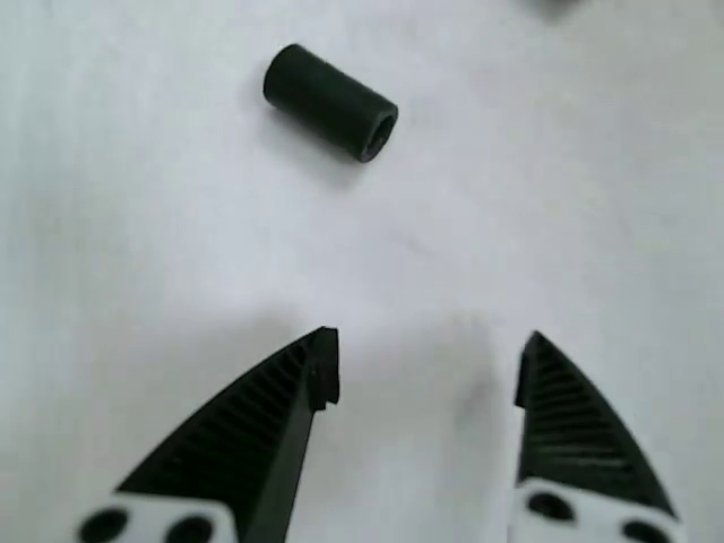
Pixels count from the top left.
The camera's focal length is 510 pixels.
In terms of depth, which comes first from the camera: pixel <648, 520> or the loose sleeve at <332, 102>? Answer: pixel <648, 520>
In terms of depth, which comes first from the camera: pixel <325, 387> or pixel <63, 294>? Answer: pixel <325, 387>
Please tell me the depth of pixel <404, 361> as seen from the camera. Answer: 13.8 centimeters
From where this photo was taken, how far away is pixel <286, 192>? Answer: 14.8 centimeters
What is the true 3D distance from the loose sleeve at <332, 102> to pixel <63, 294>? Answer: 9.9 centimeters
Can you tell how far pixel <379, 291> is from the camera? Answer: 14.1 centimeters
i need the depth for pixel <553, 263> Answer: 13.5 centimeters
